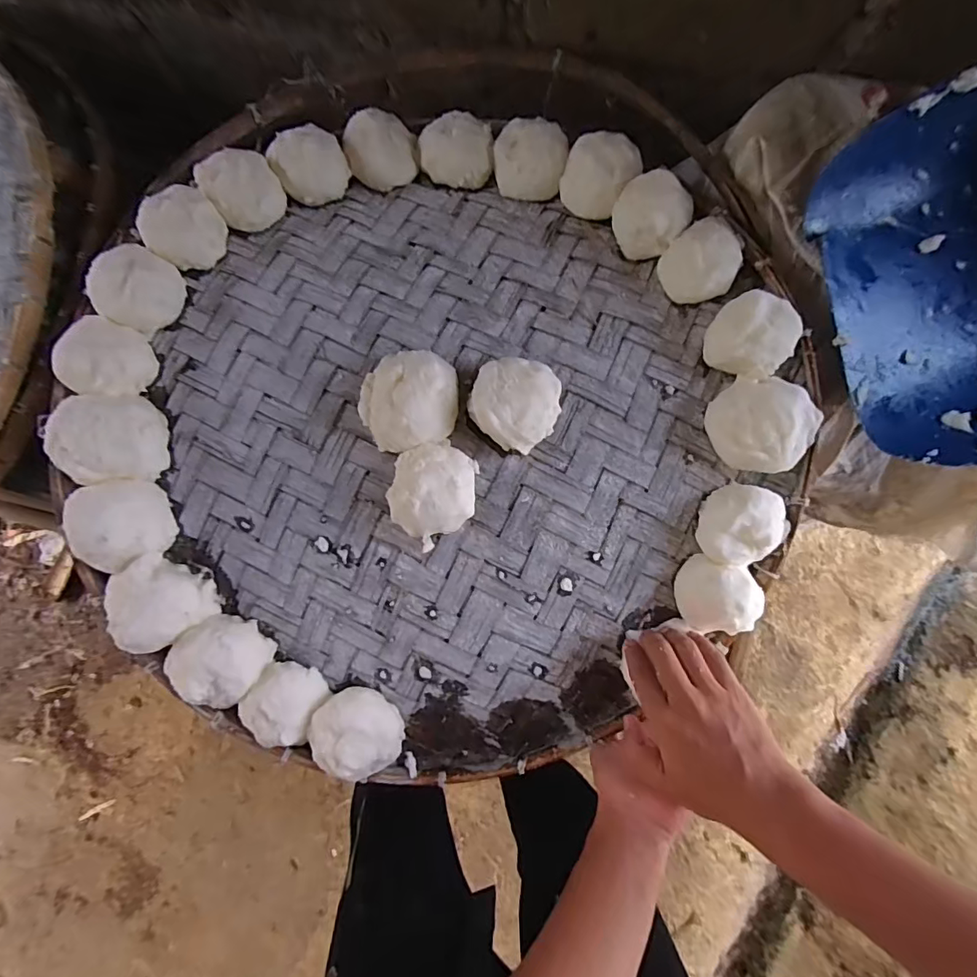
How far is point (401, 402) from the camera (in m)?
0.433
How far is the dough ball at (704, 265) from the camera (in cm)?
47.9
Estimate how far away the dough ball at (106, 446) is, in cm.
47.1
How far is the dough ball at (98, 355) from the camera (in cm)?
47.8
